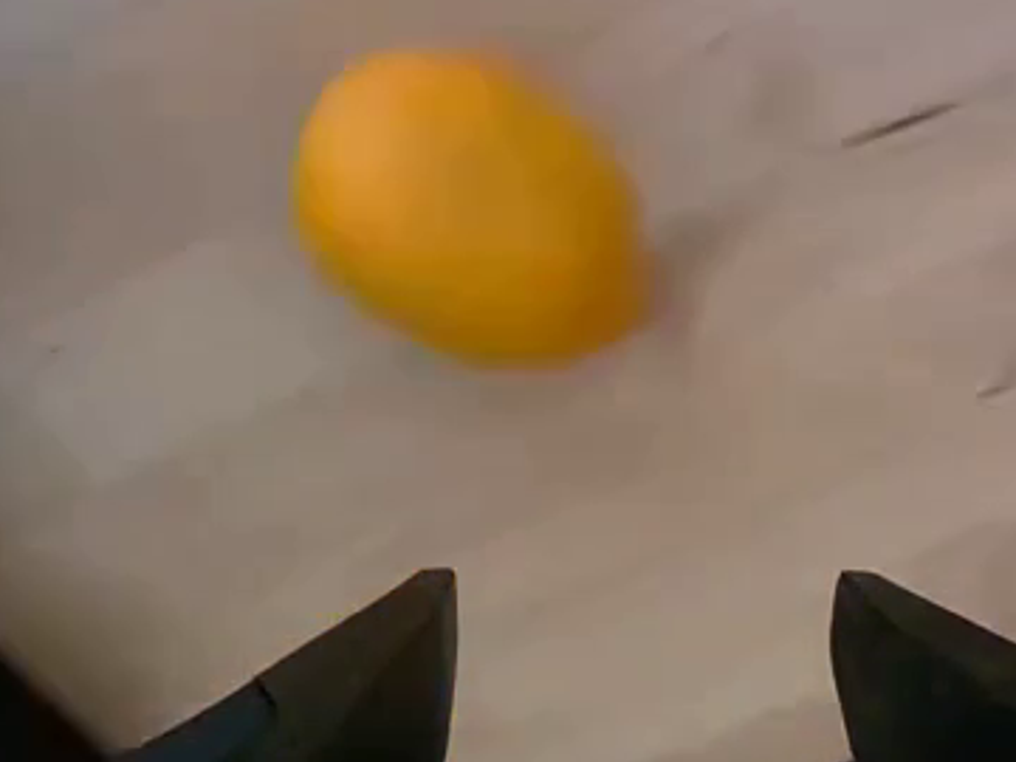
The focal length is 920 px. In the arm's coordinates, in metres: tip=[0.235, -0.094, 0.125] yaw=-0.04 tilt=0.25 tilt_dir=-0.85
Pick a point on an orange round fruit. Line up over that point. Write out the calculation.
Orange round fruit: at (467, 204)
Going straight down, the gripper lands at: (505, 318)
Gap right in the picture ~ -0.007 m
Gap up in the picture ~ 0.024 m
Picture right, in the arm's axes = (cos(yaw), sin(yaw)) = (cos(-0.04), sin(-0.04)) = (0.999, -0.040)
Picture up, in the arm's axes = (-sin(yaw), cos(yaw)) = (0.040, 0.999)
Move = gap right * picture right + gap up * picture up = -0.007 * (0.999, -0.040) + 0.024 * (0.040, 0.999) = (-0.006, 0.024) m
Goal = tip + move = (0.235, -0.094) + (-0.006, 0.024) = (0.229, -0.070) m
Length of the move = sqrt((-0.006)**2 + 0.024**2) = 0.025 m
Lined up to begin with (within 0.02 m)? 0.025 >= 0.02, so no
